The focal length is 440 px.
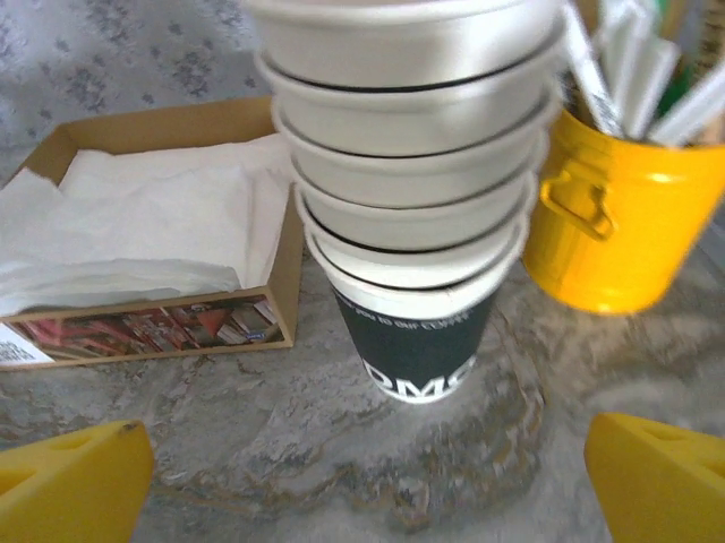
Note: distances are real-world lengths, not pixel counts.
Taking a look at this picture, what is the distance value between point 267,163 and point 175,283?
17.6 cm

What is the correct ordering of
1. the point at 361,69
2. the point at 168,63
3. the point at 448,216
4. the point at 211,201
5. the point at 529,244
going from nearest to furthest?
the point at 361,69 < the point at 448,216 < the point at 529,244 < the point at 211,201 < the point at 168,63

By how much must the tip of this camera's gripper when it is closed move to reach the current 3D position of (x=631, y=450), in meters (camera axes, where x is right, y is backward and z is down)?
(0.048, 0.013, -0.003)

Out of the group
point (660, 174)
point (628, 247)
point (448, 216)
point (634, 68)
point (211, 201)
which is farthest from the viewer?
point (211, 201)

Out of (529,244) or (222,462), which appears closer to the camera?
(222,462)

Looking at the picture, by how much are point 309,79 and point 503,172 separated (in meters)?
0.06

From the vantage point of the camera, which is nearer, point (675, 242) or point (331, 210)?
point (331, 210)

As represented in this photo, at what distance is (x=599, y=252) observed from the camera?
0.759 feet

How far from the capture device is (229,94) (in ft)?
1.64

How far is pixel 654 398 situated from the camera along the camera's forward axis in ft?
0.75

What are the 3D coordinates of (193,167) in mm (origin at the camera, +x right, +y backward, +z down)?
(-143, -369, -87)

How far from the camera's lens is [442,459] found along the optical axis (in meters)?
0.22

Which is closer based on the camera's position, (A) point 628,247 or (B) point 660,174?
(B) point 660,174

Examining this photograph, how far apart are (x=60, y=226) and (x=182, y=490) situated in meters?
0.23

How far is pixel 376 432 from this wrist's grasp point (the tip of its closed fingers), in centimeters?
14.7

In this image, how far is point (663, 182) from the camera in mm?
193

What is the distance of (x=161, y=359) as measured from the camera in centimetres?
27.6

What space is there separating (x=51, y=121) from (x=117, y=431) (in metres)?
0.55

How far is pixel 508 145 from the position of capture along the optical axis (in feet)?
0.38

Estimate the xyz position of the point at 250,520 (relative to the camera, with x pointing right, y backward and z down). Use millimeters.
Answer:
(-54, -209, 119)

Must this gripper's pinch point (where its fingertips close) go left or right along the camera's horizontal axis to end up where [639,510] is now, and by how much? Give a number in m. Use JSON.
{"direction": "right", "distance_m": 0.048}

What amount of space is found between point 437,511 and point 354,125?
178 millimetres

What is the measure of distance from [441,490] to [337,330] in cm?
10.9

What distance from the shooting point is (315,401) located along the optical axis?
24.7cm

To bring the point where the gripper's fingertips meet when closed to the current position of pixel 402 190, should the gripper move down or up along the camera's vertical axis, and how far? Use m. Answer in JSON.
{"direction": "up", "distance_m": 0.058}

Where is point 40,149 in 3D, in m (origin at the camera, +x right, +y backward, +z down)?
(-0.260, -0.351, -0.098)

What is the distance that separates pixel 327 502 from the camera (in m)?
0.21
